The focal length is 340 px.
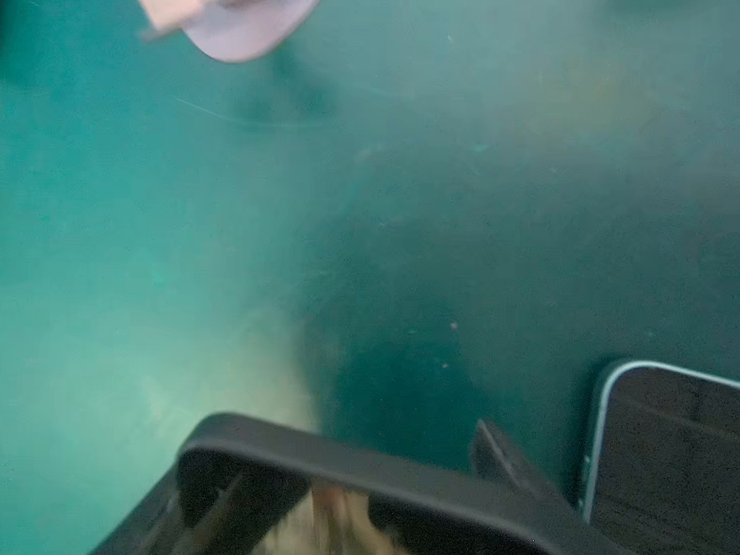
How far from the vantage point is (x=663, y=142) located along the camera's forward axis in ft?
0.390

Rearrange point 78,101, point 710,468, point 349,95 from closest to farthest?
point 710,468 → point 349,95 → point 78,101

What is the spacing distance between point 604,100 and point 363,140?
86 mm

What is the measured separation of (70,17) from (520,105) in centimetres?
24.7

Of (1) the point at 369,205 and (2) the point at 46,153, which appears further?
(2) the point at 46,153

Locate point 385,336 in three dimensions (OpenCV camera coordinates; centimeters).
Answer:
(0.5, 2.0, 13.0)

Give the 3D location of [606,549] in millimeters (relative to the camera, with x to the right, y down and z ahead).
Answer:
(39, 43, 64)

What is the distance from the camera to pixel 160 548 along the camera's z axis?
0.064 meters

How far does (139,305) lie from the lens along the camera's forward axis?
149 mm

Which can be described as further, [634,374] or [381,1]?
[381,1]

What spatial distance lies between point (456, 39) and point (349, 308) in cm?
10.9

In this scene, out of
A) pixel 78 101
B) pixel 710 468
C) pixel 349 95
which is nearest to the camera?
pixel 710 468

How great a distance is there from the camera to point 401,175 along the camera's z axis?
0.133 metres

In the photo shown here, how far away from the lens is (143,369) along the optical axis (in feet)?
0.481

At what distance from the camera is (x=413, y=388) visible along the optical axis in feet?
0.417

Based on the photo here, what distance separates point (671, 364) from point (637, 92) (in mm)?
85

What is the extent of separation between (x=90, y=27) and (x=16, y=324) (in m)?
0.157

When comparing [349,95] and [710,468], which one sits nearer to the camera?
[710,468]

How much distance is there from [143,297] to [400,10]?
165mm

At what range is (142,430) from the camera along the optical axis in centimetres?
14.5

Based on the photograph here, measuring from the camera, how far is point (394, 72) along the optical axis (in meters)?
0.136

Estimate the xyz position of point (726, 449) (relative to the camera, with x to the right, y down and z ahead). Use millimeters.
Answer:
(101, 45, 110)

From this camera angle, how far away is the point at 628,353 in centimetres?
11.7
